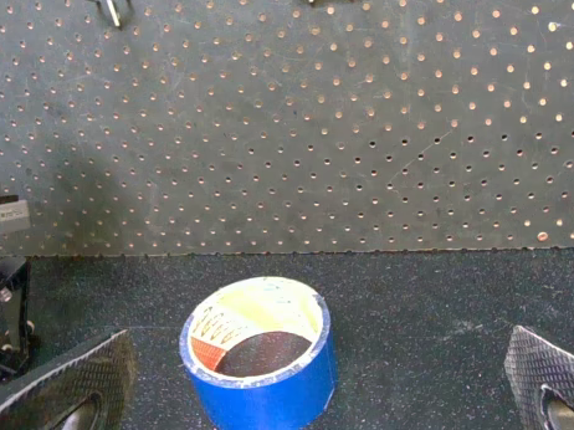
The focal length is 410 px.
remaining fingertip advance to the pegboard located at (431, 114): 238 millimeters
end effector to the blue tape roll axial: 70 millimeters
fingertip-to-pegboard lateral offset: 80 millimeters to the right
